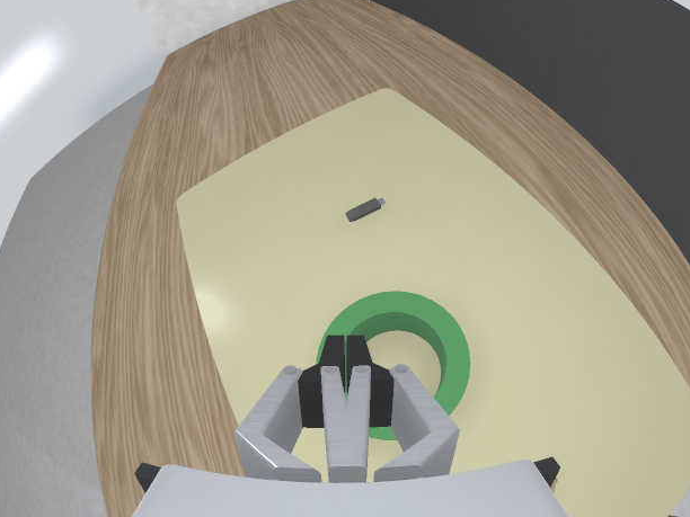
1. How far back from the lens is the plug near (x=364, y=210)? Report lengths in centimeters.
Around 33.6 cm.
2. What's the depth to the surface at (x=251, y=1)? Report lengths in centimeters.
Maybe 92.8 cm.
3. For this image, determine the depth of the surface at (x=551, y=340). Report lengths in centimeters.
The camera is 23.3 cm from the surface at (x=551, y=340).
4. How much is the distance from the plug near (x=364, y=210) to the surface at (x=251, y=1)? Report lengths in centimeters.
It's about 119.0 cm.
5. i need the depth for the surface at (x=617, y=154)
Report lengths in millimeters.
About 396 mm from the camera.
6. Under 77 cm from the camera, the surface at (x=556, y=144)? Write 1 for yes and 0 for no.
1
